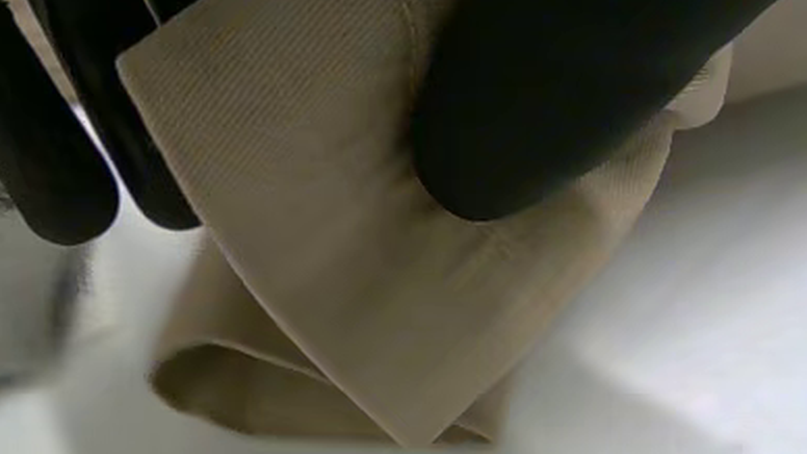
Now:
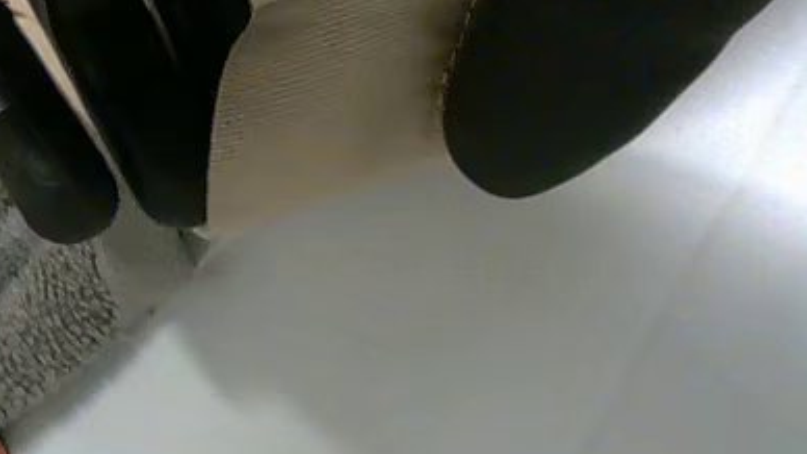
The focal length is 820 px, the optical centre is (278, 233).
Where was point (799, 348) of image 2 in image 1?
out of view
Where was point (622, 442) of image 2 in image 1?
out of view
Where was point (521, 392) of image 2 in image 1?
out of view
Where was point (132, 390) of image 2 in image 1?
out of view
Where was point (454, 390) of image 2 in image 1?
out of view
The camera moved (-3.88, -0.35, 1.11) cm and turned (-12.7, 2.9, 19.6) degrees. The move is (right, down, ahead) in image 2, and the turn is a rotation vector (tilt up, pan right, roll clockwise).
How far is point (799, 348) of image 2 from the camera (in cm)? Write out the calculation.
Same point in image 1: out of view, so can't triangulate
Estimated depth ≈ 11.9 cm
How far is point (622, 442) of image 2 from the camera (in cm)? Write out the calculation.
Same point in image 1: out of view, so can't triangulate
Estimated depth ≈ 12.6 cm
